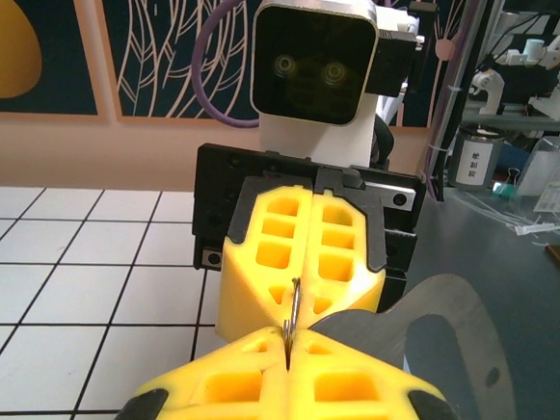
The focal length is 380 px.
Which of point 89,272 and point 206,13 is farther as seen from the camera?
point 206,13

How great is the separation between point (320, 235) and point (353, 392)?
5.7 cm

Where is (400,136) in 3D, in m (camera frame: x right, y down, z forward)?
(0.225, -0.137, 0.710)

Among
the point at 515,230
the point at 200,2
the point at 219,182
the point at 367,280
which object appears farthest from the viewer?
the point at 515,230

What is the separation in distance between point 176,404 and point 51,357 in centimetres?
41.6

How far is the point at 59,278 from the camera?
484 mm

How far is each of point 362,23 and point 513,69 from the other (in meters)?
1.174

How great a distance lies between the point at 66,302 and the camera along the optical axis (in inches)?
17.80

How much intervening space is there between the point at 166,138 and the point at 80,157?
16.5cm

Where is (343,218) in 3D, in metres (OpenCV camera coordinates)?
(0.023, 0.003, 0.136)

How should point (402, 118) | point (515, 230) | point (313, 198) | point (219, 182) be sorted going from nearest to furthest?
point (313, 198)
point (219, 182)
point (515, 230)
point (402, 118)

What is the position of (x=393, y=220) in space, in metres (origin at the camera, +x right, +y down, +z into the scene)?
(0.052, 0.005, 0.173)

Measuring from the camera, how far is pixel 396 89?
143 mm

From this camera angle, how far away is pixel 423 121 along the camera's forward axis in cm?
69.8

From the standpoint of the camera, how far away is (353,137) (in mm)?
165

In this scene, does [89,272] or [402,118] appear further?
[402,118]

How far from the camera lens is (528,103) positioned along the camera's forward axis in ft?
3.736

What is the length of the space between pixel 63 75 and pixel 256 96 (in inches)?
24.49

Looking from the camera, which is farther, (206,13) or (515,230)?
(515,230)

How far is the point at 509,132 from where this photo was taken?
1040 millimetres

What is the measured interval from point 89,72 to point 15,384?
475 millimetres

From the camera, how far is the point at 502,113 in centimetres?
111.6

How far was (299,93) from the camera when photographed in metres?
0.139
